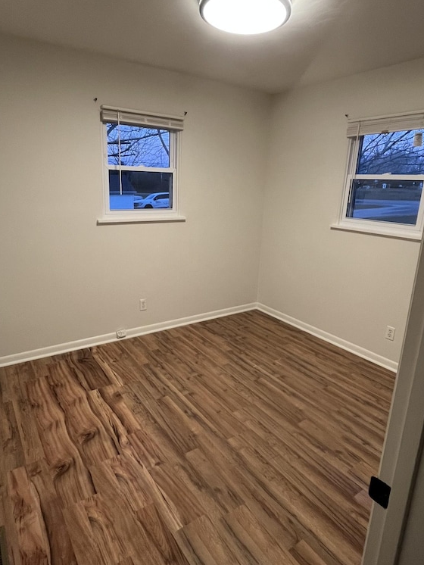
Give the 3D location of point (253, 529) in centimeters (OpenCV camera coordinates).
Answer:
(19, 114, 164)

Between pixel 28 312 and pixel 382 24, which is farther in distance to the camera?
pixel 28 312

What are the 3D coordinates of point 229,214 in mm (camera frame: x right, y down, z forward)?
(192, -769, 3882)

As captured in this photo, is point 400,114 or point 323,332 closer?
point 400,114

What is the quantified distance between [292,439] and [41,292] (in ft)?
7.51

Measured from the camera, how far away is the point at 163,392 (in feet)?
8.63

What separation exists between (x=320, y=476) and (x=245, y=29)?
2.59 m

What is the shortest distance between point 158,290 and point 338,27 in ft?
8.61

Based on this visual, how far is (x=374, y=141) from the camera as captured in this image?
3.05 m

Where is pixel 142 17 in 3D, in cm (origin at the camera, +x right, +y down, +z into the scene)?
(-42, -162, 205)

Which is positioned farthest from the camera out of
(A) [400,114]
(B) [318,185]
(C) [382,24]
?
(B) [318,185]

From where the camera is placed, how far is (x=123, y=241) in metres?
3.26

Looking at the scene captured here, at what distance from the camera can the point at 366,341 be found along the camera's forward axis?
10.8 feet

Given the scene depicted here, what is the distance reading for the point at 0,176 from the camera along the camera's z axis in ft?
8.42

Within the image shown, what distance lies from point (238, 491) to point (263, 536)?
26cm

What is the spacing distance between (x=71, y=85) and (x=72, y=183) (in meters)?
0.75

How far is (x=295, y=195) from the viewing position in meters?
3.73

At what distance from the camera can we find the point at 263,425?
2.33 meters

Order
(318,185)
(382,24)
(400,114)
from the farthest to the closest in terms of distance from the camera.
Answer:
(318,185) → (400,114) → (382,24)

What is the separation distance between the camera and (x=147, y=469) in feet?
6.35

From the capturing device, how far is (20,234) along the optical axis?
2740 mm

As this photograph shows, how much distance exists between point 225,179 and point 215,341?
5.71 feet

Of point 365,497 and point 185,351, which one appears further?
point 185,351
